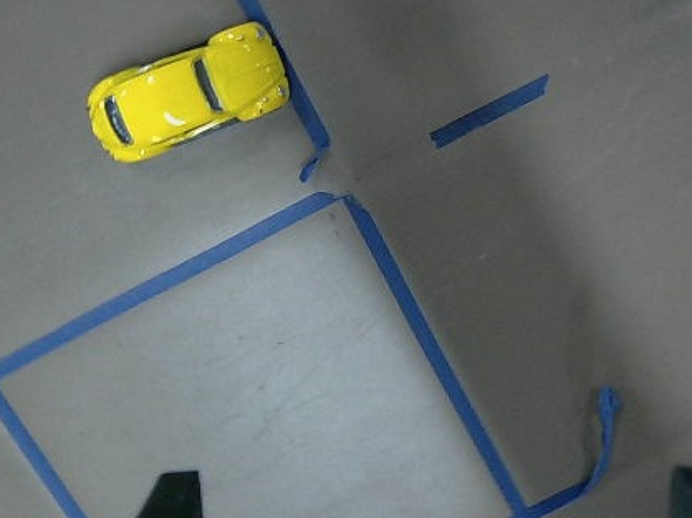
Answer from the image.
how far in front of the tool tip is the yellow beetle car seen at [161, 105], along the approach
9.5 inches.
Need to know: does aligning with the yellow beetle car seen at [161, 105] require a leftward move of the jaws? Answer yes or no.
Yes.
